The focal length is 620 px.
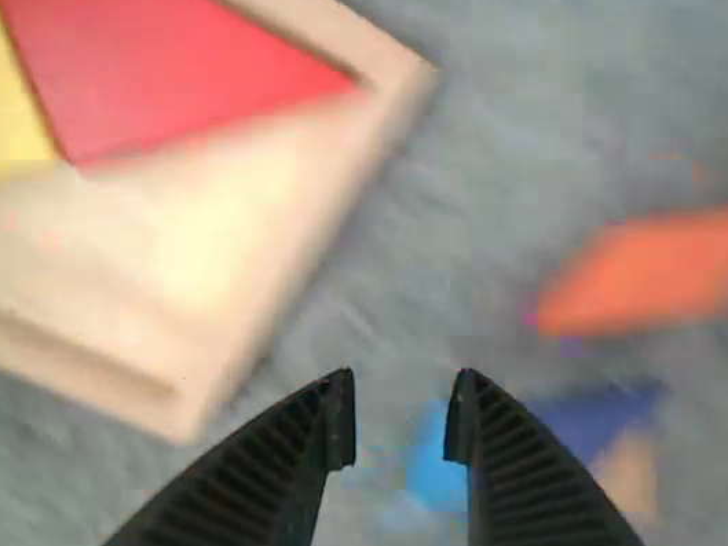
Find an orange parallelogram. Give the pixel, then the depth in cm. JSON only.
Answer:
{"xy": [666, 264], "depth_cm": 16.1}

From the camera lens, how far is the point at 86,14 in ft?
0.456

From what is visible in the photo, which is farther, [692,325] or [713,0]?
[692,325]

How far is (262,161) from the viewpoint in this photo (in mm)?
157

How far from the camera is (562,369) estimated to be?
18.0 centimetres

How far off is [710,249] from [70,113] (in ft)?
0.528

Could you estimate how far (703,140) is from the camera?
15.9cm

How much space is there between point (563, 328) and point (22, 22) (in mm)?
150

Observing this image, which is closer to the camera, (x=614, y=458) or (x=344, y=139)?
(x=344, y=139)

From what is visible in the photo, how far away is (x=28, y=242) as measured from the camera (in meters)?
0.164

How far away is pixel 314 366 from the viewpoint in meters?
0.179

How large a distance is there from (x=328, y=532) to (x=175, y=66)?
0.143 m

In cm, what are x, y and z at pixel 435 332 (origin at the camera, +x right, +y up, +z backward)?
(2.0, -1.7, -17.6)

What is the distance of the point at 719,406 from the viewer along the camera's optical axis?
18.6cm

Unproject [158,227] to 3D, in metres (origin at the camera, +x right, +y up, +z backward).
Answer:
(-0.052, 0.012, -0.163)

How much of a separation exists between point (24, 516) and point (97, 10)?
0.149 meters

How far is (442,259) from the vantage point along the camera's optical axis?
169 mm
